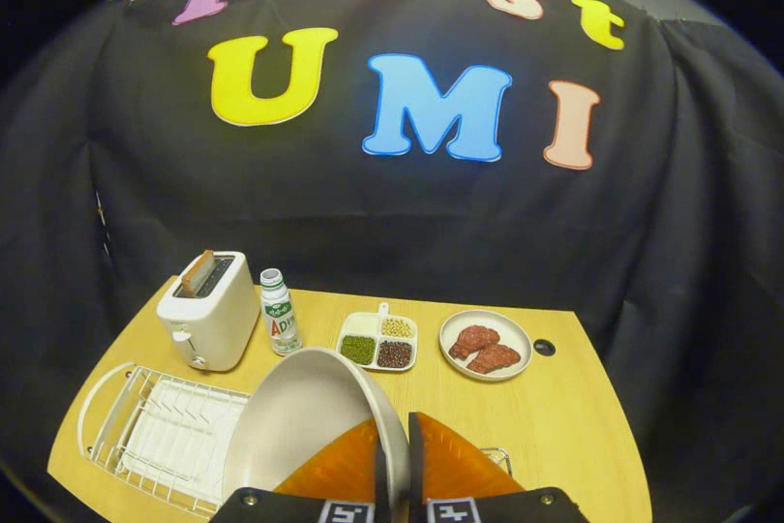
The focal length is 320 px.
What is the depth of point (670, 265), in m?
0.70
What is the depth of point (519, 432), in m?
0.47
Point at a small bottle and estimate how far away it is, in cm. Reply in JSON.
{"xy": [276, 298], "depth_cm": 49.1}
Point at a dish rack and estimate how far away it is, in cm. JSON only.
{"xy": [160, 442], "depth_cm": 34.9}
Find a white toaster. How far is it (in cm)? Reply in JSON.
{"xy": [207, 311], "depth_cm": 44.0}
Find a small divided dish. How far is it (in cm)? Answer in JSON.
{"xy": [376, 327], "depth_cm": 65.7}
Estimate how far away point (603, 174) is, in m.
0.72
